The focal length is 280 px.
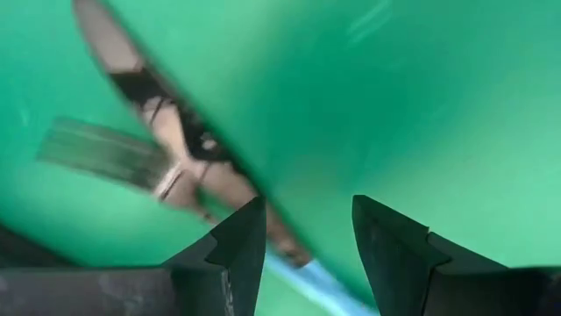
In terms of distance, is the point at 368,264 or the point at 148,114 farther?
the point at 148,114

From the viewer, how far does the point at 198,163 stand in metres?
0.117

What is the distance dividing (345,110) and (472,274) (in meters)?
0.070

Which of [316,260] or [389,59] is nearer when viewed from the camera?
[389,59]

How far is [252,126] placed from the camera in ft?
0.362

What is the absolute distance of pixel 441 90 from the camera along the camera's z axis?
0.330ft

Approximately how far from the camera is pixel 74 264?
0.147 metres

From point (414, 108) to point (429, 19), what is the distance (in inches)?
1.15

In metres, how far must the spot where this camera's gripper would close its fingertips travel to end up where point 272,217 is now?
0.024

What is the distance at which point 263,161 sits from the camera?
0.382 ft

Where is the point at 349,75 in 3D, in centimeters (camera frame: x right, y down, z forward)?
(2.4, -3.0, 10.0)

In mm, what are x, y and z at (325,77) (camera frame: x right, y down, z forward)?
(15, -30, 101)

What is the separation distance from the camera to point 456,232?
125mm

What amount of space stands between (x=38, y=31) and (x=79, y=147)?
4.4 cm

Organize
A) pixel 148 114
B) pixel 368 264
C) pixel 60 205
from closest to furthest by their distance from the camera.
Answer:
pixel 368 264 → pixel 148 114 → pixel 60 205

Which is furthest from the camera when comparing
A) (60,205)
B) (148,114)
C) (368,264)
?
(60,205)

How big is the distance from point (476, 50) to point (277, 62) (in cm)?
6.7

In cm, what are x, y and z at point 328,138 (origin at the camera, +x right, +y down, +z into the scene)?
(1.8, -0.9, 11.0)

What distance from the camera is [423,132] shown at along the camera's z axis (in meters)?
0.107

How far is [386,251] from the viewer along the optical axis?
76 millimetres

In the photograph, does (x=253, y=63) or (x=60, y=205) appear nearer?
(x=253, y=63)

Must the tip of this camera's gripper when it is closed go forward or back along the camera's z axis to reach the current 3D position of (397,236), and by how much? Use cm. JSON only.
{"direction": "back", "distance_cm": 3.8}

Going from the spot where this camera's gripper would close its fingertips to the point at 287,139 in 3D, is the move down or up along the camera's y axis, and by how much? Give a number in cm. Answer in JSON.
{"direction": "up", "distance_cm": 2.8}

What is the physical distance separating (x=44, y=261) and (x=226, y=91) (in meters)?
0.129

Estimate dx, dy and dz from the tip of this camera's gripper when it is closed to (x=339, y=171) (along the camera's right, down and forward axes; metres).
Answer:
(0.013, -0.015, 0.007)

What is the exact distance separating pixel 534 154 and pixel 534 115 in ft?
0.053

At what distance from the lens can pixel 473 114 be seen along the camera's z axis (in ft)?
0.339
